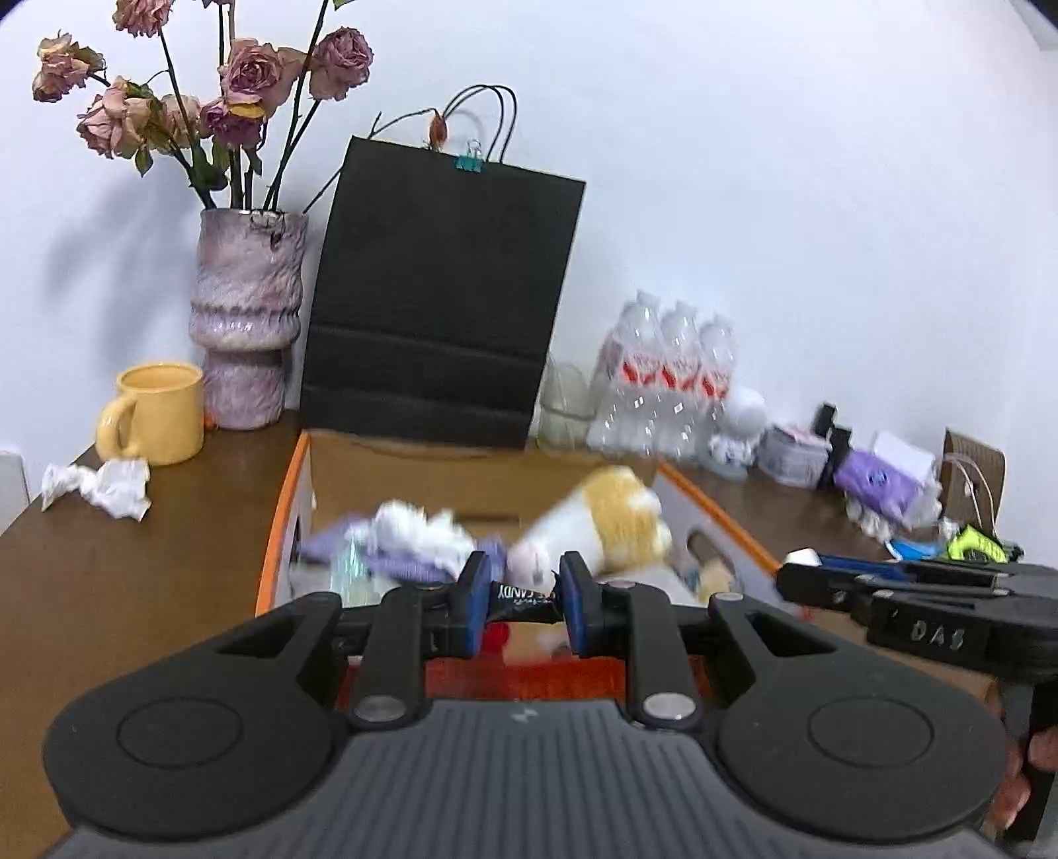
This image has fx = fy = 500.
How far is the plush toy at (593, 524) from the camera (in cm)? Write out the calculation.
Physical size ≈ 10.8 cm
Edge pixels: (510, 549), (660, 506)
Size in pixels = √((660 − 510)² + (549 − 506)²) = 156 px
Distance = focal length × physical size ÷ size in pixels = 500 × 10.8 ÷ 156 = 34.6 cm
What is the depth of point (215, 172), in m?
0.371
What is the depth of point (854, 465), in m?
0.644
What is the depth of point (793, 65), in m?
0.530
